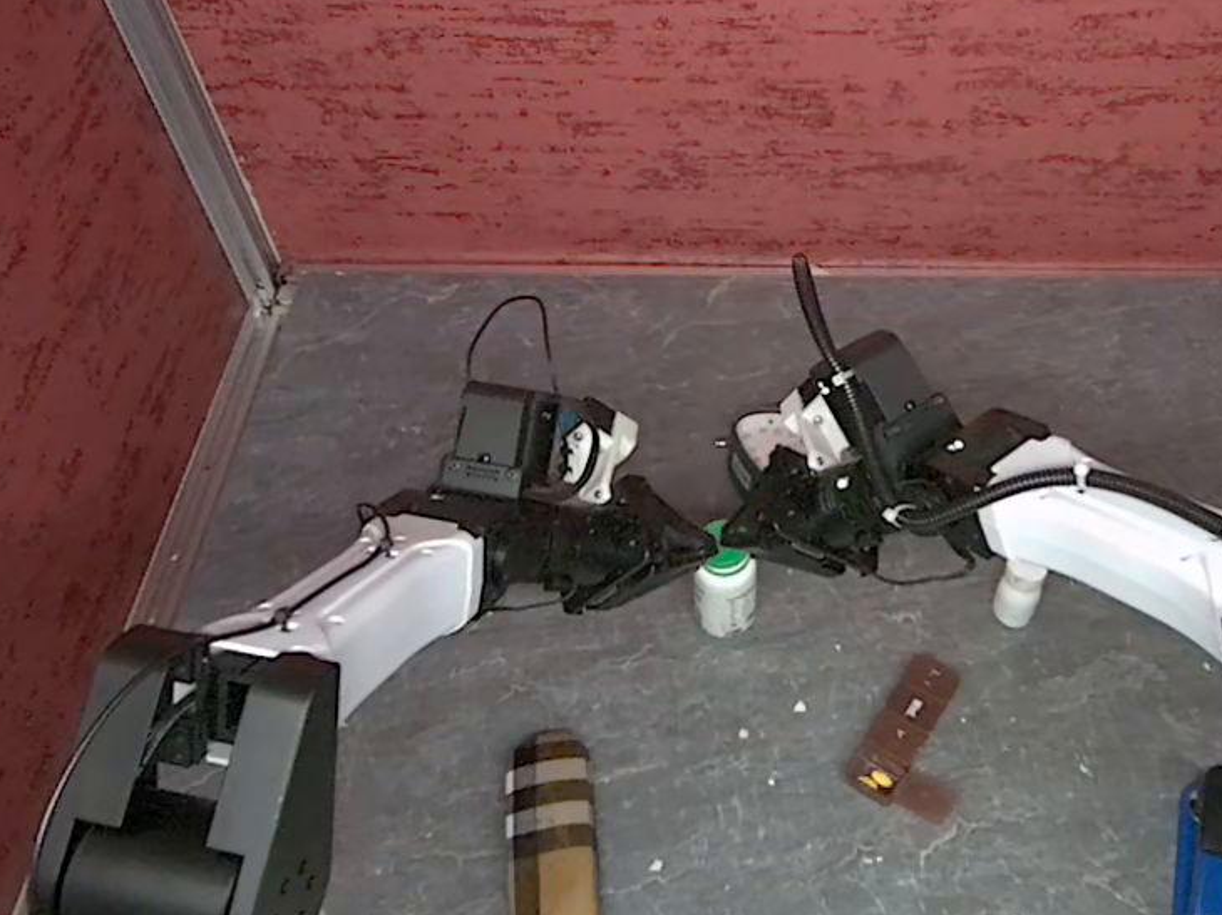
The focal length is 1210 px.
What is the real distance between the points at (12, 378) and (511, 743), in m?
0.457
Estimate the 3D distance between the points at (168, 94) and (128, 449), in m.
0.315
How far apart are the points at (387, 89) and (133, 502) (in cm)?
42.7
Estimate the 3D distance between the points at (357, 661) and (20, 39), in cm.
63.3
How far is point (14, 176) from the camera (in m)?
0.889
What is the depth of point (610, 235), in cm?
124.7
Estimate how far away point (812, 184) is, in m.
1.179
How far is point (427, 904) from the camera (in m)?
0.850
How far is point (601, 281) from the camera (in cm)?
123.8
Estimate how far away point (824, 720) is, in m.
0.939
